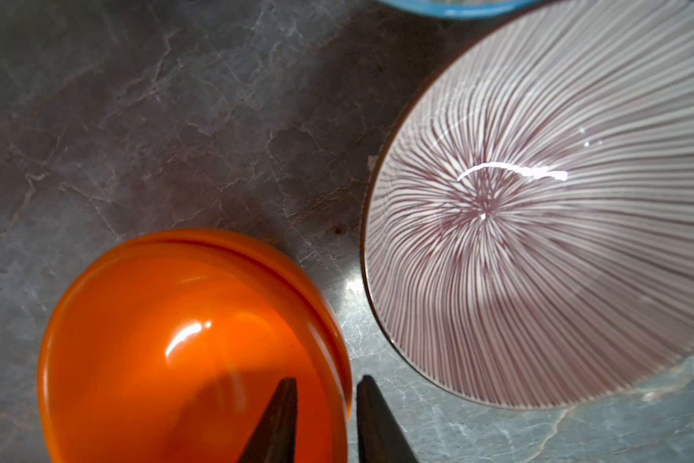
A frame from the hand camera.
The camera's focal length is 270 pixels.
Q1. Distance, please: fingertips to the orange bowl at (118, 367). Give it in millimetres. No need to be exact.
A1. The gap is 88 millimeters.

